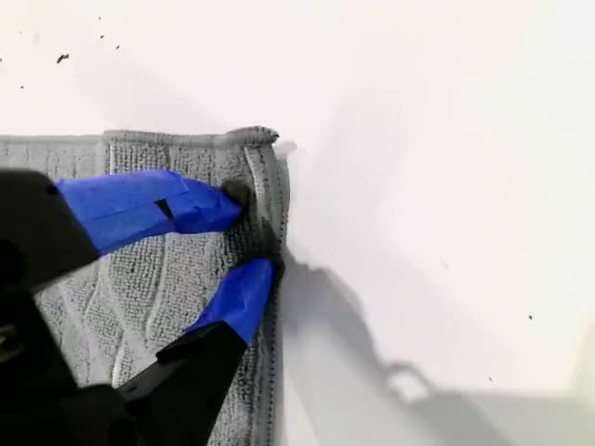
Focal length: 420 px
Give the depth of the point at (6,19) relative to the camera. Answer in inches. Looks like 6.9 in.
